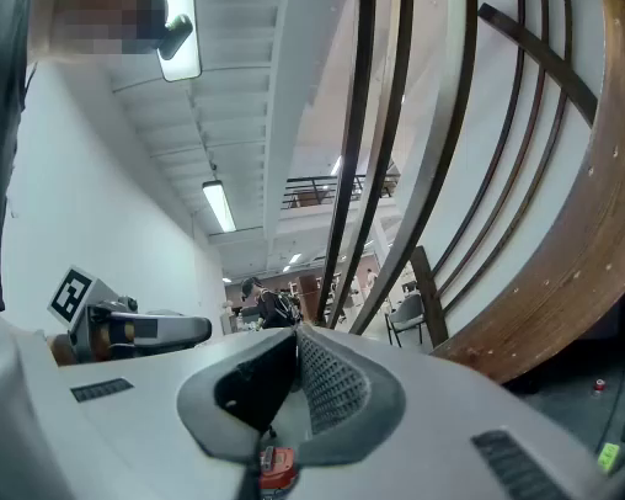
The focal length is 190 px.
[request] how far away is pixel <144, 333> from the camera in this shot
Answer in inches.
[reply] It's about 5.4 inches away.
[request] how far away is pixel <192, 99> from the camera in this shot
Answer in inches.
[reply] It's about 37.9 inches away.
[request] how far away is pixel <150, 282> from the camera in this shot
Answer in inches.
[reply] It's about 46.4 inches away.
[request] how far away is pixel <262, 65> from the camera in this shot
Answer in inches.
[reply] It's about 36.1 inches away.
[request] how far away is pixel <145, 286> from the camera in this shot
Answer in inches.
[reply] It's about 43.4 inches away.
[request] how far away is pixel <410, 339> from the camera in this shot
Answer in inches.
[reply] It's about 100.6 inches away.
